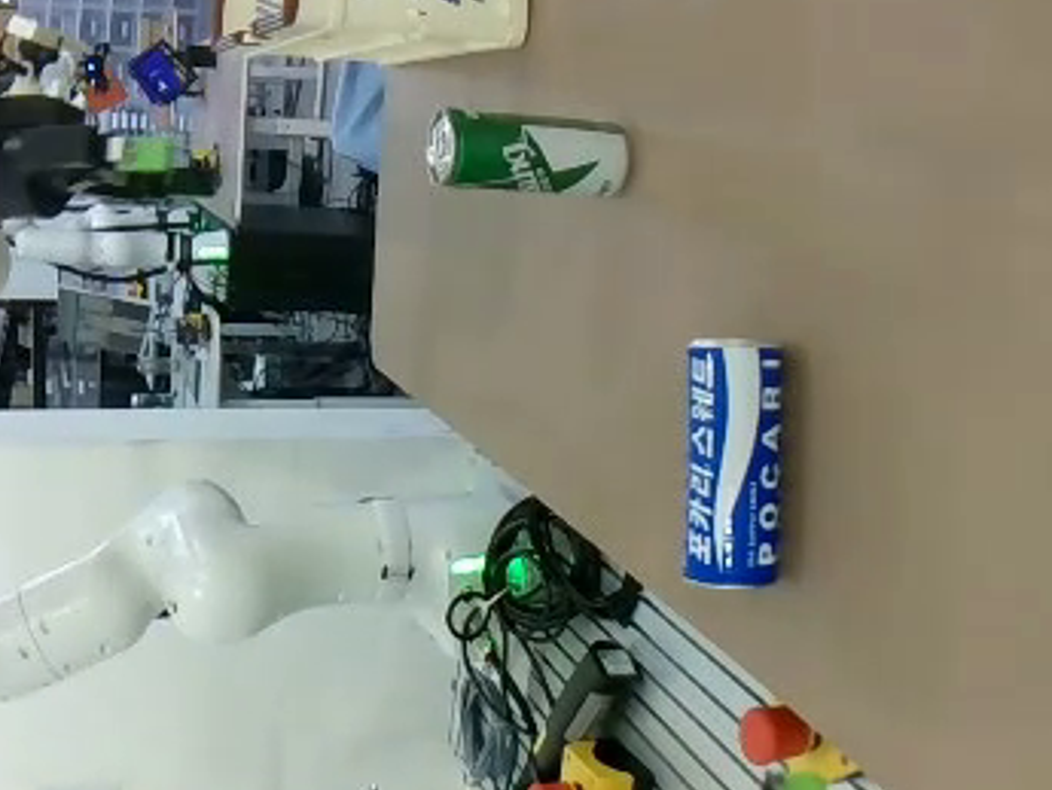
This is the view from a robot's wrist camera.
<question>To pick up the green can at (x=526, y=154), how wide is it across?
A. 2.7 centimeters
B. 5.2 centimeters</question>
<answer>B.</answer>
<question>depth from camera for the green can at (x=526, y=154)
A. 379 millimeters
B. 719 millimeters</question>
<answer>B.</answer>
